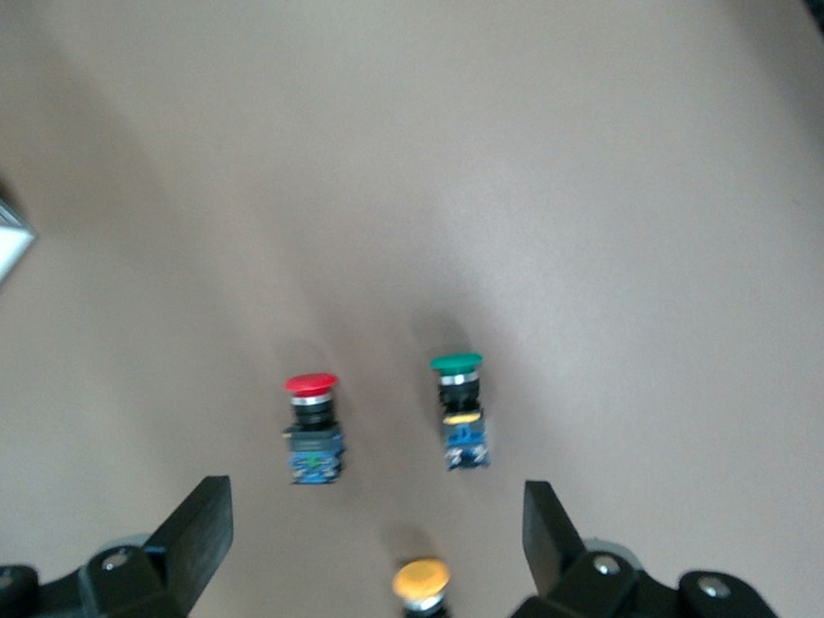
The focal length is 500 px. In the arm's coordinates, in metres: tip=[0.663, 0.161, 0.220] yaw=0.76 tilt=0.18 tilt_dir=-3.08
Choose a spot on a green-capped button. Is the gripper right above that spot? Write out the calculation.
Green-capped button: pixel (453, 363)
Spot straight below the gripper: (435, 394)
Offset right in the picture ≈ 0.014 m
Offset up in the picture ≈ 0.023 m
Picture right, in the arm's axes = (cos(yaw), sin(yaw)) = (cos(0.76), sin(0.76)) = (0.725, 0.689)
Picture up, in the arm's axes = (-sin(yaw), cos(yaw)) = (-0.689, 0.725)
Move = offset right × picture right + offset up × picture up = 0.014 × (0.725, 0.689) + 0.023 × (-0.689, 0.725) = (-0.006, 0.026) m
New position = tip + move = (0.663, 0.161) + (-0.006, 0.026) = (0.657, 0.187) m
Length of the move = √((-0.006)² + 0.026²) = 0.027 m
Lined up (within 0.02 m)? 0.027 ≥ 0.02, so no
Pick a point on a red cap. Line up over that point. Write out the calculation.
Red cap: pixel (310, 385)
Spot straight below the gripper: (435, 394)
Offset right in the picture ≈ -0.090 m
Offset up in the picture ≈ 0.007 m
Picture right, in the arm's axes = (cos(yaw), sin(yaw)) = (cos(0.76), sin(0.76)) = (0.725, 0.689)
Picture up, in the arm's axes = (-sin(yaw), cos(yaw)) = (-0.689, 0.725)
Move = offset right × picture right + offset up × picture up = -0.090 × (0.725, 0.689) + 0.007 × (-0.689, 0.725) = (-0.070, -0.057) m
New position = tip + move = (0.663, 0.161) + (-0.070, -0.057) = (0.593, 0.104) m
Length of the move = √((-0.070)² + (-0.057)²) = 0.090 m
Already lined up (within 0.02 m)? 0.090 ≥ 0.02, so no
